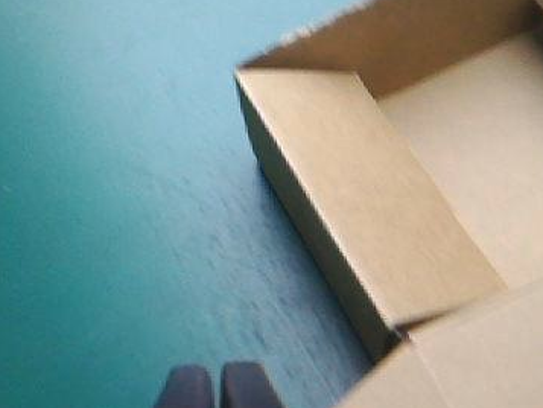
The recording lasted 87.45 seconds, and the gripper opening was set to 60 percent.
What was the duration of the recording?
The recording lasted 87.45 seconds.

Find the real distance, not the image one, between the box seen at (492, 153) and the point at (130, 81). Tell me briefly.
Approximately 24.8 cm.

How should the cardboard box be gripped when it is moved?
Gently, to avoid crushing its walls.

Compare the point at (238, 379) with the point at (317, 340): which one is closer to the camera? Tell me briefly.
Should be the point at (238, 379).

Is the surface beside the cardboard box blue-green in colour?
Yes, the surface beside the box is blue-green.

Estimate depth: the box seen at (492, 153). Tell me briefly.
It's about 47.1 cm away.

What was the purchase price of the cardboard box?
The photo cannot tell.

